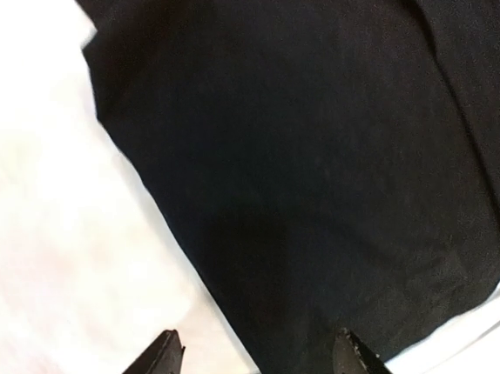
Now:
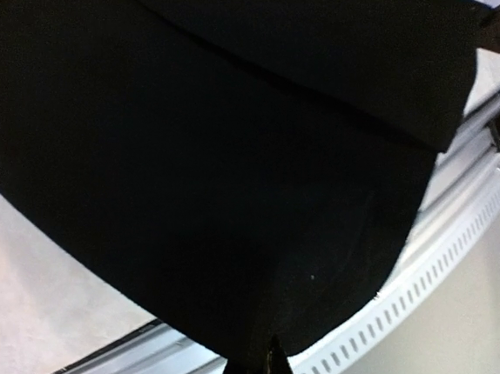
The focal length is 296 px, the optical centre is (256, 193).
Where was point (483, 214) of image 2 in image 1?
out of view
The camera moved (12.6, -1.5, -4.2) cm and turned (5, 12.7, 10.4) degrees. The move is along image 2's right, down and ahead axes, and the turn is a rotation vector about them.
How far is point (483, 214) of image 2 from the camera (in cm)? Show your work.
Same point in image 1: out of view, so can't triangulate
Estimated depth ≈ 30.7 cm
